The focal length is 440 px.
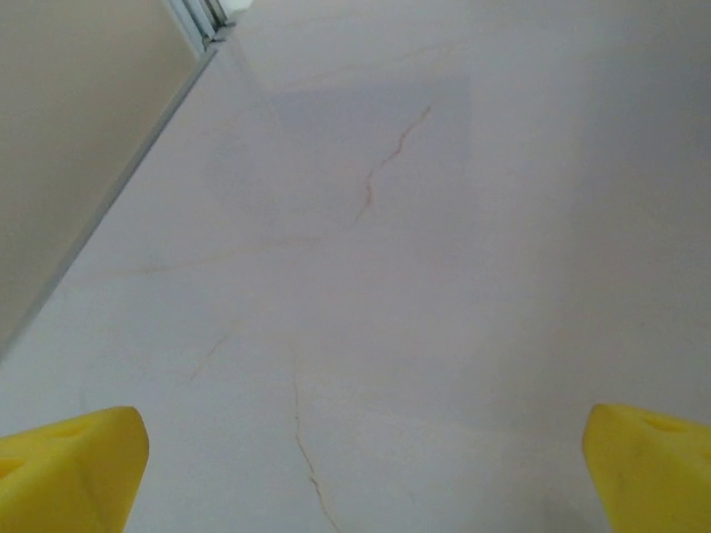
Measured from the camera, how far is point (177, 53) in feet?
1.49

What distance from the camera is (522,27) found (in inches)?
11.18

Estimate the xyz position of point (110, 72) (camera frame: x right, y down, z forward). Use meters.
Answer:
(-0.217, -0.170, 0.381)

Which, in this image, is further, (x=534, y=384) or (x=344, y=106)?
(x=344, y=106)

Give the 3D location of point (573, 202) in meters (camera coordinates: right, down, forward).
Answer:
(0.098, -0.029, 0.196)

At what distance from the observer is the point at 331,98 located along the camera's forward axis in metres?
0.29

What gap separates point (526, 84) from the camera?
0.25 m

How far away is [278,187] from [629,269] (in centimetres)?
18.2

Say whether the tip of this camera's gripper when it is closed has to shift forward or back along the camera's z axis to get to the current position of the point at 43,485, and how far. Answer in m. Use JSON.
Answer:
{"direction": "back", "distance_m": 0.027}

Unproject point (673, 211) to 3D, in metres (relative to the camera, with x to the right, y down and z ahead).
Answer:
(0.132, -0.023, 0.180)

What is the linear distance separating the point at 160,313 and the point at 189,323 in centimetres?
2.1

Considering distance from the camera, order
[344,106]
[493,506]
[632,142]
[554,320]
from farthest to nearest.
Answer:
1. [344,106]
2. [632,142]
3. [554,320]
4. [493,506]

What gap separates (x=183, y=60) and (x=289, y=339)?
0.40 metres

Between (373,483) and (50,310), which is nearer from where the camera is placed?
(373,483)

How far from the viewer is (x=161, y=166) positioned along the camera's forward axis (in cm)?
30.5

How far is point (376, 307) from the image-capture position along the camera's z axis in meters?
0.19

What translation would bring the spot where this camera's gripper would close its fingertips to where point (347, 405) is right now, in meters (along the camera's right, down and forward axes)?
(-0.005, 0.020, 0.077)

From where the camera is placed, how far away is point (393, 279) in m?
0.20

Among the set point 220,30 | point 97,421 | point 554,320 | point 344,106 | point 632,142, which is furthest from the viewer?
point 220,30

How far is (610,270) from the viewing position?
17.3 centimetres

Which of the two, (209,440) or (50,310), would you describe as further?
(50,310)

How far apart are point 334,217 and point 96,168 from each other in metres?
0.26

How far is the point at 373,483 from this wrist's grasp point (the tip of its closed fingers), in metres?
0.07

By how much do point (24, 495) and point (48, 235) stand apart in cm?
33.5

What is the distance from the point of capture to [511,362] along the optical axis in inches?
6.41

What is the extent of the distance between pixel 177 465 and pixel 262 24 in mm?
372

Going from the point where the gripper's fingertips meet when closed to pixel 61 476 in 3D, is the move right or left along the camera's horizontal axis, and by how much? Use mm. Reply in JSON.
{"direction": "left", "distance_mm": 50}
